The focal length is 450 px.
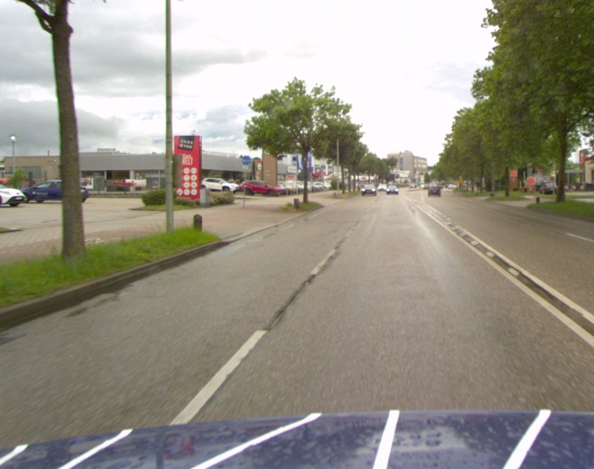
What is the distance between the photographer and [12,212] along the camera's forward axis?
2572cm

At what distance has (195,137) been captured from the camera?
29.0 m

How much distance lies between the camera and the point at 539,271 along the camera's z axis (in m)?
7.70

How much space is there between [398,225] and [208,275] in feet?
31.0

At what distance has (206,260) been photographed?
11.4 meters

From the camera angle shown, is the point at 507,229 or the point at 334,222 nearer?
the point at 507,229

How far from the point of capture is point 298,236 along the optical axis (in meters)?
15.2

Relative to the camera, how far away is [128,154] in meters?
50.6

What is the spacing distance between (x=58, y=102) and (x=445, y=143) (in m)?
58.5

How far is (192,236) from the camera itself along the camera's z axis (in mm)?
12883

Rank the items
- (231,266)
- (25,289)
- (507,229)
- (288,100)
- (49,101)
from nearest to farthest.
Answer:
(25,289), (49,101), (231,266), (507,229), (288,100)

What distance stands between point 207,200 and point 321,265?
1957 cm

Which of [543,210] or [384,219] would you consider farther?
[543,210]

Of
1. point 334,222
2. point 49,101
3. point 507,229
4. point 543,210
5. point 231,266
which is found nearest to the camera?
point 49,101

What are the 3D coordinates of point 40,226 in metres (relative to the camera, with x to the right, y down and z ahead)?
(-8.64, -0.41, 18.28)

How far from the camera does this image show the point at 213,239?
13.4 meters

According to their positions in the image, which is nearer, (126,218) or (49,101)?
(49,101)

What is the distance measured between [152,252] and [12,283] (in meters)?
3.37

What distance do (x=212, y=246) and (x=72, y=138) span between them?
16.1 feet

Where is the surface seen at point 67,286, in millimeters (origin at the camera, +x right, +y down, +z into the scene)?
(-3395, 745, 8064)

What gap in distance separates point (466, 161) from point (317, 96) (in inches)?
1362

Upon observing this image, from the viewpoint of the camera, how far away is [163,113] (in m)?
12.2

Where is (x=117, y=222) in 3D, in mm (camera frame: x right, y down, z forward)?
(-6888, -607, 20256)
